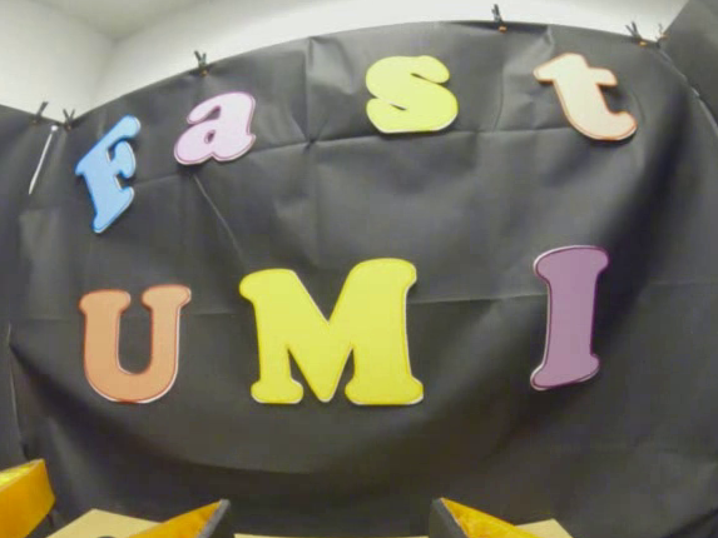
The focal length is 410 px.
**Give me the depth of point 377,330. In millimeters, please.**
754 millimeters

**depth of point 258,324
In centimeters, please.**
78.8 centimeters

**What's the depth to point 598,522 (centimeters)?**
57.5 centimeters

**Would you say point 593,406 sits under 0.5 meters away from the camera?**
no

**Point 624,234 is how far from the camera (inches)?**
28.3 inches

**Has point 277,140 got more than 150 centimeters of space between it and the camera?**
no

